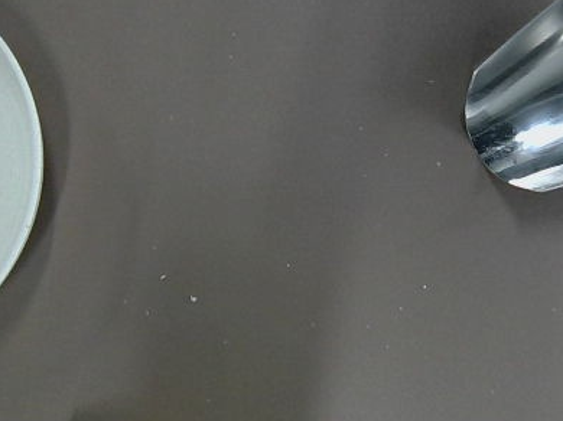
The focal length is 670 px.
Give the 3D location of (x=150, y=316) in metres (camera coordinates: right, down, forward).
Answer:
(-0.067, 0.055, 0.351)

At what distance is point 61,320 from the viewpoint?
358mm

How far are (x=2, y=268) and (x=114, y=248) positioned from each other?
0.053m

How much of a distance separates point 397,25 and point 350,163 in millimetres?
76

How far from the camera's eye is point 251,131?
1.144ft

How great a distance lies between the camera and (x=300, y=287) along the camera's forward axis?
34.2 cm

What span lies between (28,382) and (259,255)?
136 mm

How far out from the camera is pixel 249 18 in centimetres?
35.2

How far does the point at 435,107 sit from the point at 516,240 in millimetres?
79

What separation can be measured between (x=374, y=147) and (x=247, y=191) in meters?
0.069

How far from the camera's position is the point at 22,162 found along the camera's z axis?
0.355 m

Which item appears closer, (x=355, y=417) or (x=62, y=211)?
(x=355, y=417)

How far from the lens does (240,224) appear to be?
1.140ft

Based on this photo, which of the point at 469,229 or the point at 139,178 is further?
the point at 139,178

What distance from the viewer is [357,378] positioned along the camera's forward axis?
1.102 ft

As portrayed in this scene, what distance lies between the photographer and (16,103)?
0.356 m

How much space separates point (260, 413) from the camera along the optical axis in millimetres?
341

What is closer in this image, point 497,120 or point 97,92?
point 497,120

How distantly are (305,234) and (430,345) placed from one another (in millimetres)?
85

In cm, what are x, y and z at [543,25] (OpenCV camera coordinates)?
(12.7, -9.0, 31.4)

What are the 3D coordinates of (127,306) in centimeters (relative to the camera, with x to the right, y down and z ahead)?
(-7.9, 5.0, 35.3)
